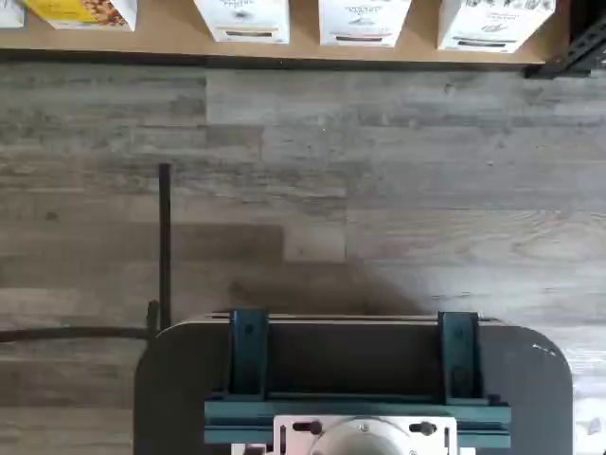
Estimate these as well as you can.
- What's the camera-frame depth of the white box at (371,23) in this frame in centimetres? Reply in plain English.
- 81.4 centimetres.
